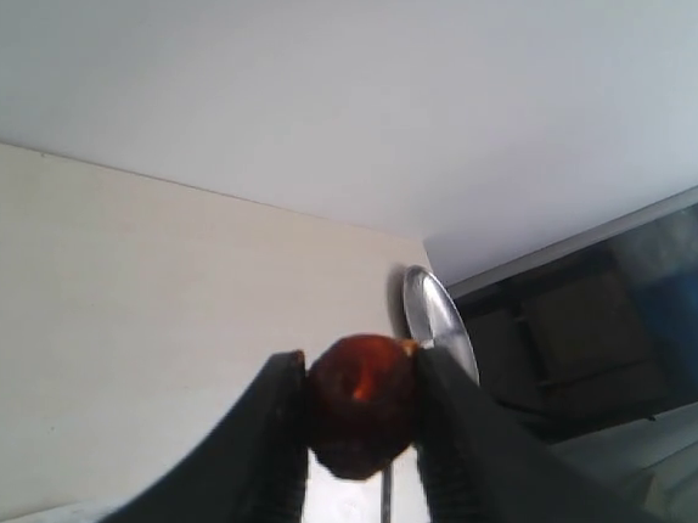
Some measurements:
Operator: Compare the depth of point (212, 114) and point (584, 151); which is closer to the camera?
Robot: Point (212, 114)
